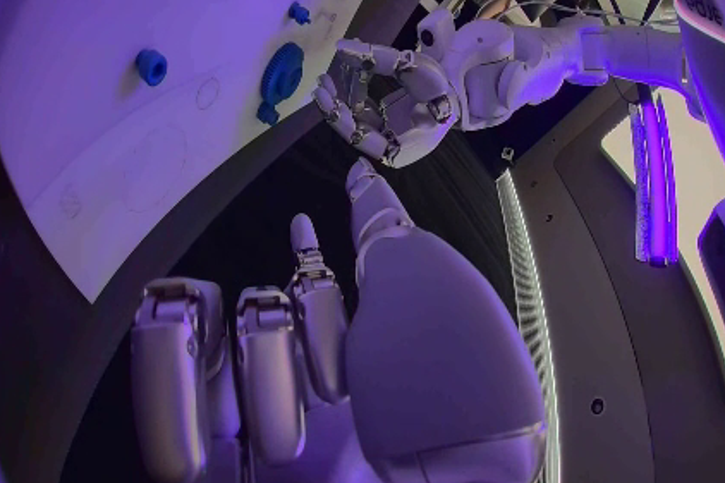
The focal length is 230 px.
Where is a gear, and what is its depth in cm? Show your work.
Pixel: (280, 78)
Edges: (269, 101), (298, 44)
Size in the image = √((298 - 269)² + (101 - 44)²) = 64 px
Physical size ≈ 5.9 cm
Distance from the camera = focal length × physical size / size in the image = 230 × 5.9 / 64 = 21.2 cm
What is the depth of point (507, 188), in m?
2.282
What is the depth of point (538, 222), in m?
1.779
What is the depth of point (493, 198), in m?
2.238
